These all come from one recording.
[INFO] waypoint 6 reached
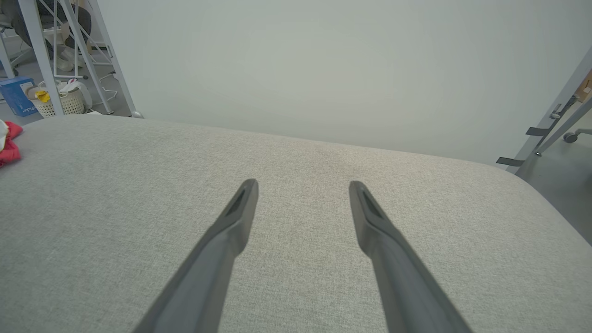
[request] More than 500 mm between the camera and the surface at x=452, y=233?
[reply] no
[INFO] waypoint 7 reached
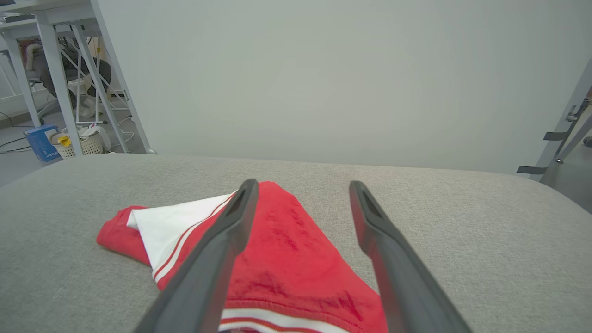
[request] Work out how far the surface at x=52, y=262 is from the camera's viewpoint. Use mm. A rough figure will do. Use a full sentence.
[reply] The surface at x=52, y=262 has a depth from the camera of 237 mm.
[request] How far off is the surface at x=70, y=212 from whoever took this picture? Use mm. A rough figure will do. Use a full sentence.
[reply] Judging by eye, the surface at x=70, y=212 is 307 mm from the camera.
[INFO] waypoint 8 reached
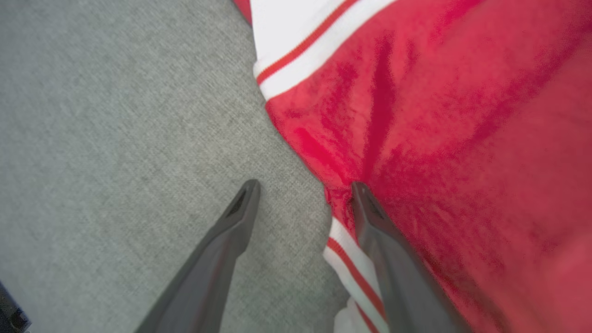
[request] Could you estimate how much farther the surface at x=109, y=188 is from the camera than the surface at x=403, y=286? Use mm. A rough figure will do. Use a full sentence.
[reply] Taking the surface at x=403, y=286 as the reference, the surface at x=109, y=188 is farther away by 38 mm.
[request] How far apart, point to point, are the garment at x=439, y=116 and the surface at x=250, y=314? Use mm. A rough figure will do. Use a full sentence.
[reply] The surface at x=250, y=314 lies at a distance from the garment at x=439, y=116 of about 109 mm.
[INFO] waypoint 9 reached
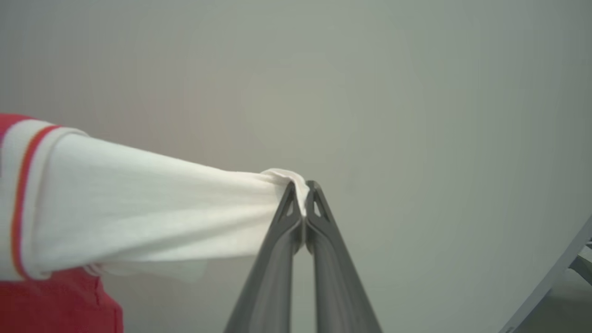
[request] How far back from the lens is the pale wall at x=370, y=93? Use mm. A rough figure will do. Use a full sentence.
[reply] From where the picture was taken, the pale wall at x=370, y=93 is about 284 mm away.
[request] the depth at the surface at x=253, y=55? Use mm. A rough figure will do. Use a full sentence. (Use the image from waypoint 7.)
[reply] Seen from the camera, the surface at x=253, y=55 lies at a depth of 538 mm.
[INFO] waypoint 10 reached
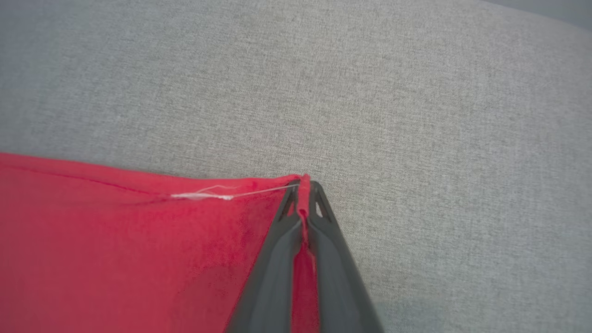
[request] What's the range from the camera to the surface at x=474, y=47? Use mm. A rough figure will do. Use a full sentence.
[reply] The depth of the surface at x=474, y=47 is 158 mm.
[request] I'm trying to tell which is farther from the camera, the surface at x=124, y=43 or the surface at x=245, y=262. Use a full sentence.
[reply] Between the surface at x=245, y=262 and the surface at x=124, y=43, the one that lies farther from the camera is the surface at x=124, y=43.
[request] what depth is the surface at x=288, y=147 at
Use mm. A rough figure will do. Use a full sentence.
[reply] Looking through the camera, the surface at x=288, y=147 is about 137 mm away.
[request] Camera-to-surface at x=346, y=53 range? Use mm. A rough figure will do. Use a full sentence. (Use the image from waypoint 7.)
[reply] The surface at x=346, y=53 is at a depth of 485 mm.
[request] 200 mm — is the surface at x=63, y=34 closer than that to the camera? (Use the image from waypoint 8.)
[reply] yes
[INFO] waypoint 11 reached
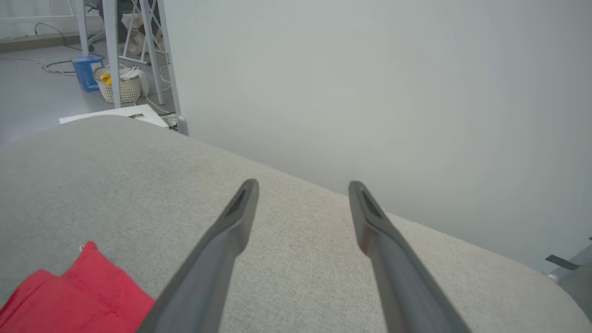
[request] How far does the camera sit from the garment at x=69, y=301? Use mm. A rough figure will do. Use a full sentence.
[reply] The z-distance from the camera to the garment at x=69, y=301 is 195 mm.
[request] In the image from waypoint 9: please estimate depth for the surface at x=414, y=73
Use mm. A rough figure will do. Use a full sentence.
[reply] The estimated depth of the surface at x=414, y=73 from the camera is 281 mm.
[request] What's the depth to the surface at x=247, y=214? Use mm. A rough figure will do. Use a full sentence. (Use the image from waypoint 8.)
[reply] From where the picture was taken, the surface at x=247, y=214 is about 82 mm away.
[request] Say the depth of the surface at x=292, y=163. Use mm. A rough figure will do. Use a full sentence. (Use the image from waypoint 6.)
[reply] The distance between the camera and the surface at x=292, y=163 comes out to 348 mm.
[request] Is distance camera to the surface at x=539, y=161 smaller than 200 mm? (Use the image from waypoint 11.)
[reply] no
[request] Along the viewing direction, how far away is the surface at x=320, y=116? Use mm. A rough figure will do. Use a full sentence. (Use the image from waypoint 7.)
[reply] From where the picture was taken, the surface at x=320, y=116 is about 568 mm away.
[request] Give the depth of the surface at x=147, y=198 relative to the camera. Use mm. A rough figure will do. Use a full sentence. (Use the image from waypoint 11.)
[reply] In camera coordinates, the surface at x=147, y=198 has a depth of 328 mm.
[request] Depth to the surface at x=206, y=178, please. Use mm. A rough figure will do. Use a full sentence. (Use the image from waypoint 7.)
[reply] The distance between the lens and the surface at x=206, y=178 is 368 mm.
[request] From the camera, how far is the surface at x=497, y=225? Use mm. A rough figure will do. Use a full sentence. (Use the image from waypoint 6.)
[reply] The camera sees the surface at x=497, y=225 at a depth of 283 mm.
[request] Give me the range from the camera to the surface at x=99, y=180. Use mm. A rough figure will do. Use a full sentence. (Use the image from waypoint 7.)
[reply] The surface at x=99, y=180 sits 381 mm from the camera.
